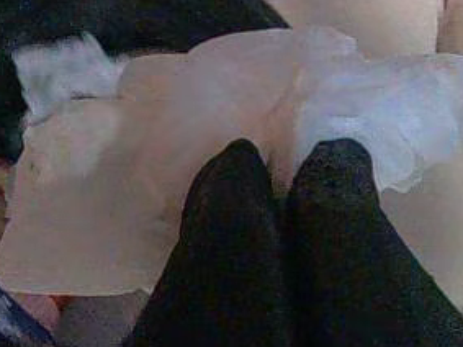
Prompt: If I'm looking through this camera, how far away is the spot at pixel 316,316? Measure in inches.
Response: ~2.5 in

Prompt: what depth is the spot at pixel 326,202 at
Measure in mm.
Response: ~73 mm

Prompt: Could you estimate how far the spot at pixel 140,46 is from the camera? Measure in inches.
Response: ~19.4 in

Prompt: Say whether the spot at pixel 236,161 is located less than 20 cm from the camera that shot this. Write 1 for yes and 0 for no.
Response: 1

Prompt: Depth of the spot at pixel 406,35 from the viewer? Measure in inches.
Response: ~27.9 in

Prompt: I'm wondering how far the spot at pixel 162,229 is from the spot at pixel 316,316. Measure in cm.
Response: ~5.4 cm

